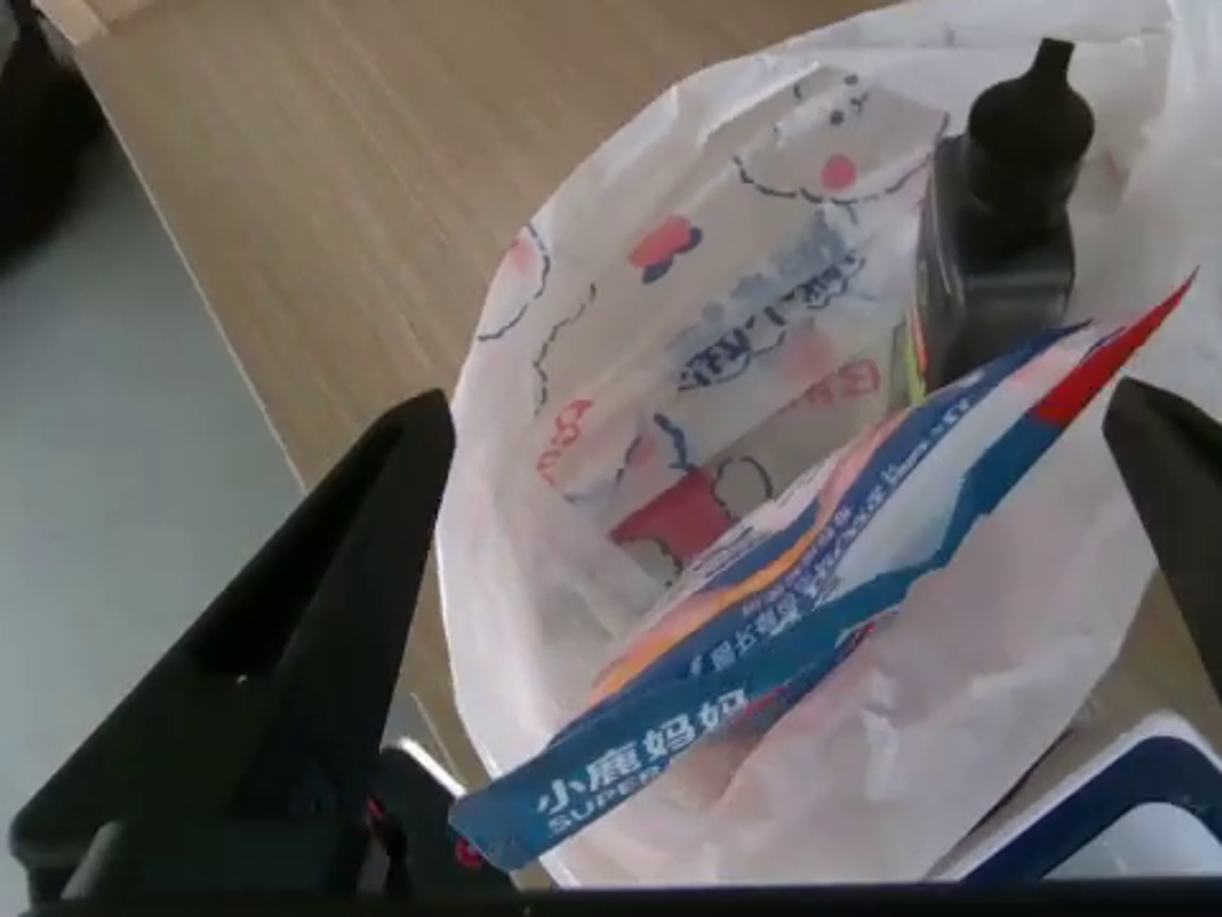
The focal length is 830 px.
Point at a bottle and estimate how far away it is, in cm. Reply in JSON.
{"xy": [1004, 207], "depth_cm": 22.0}
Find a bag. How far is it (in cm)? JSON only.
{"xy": [612, 332], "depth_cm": 31.6}
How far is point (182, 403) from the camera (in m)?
1.20
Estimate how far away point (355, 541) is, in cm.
8.8
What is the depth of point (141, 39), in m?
0.47
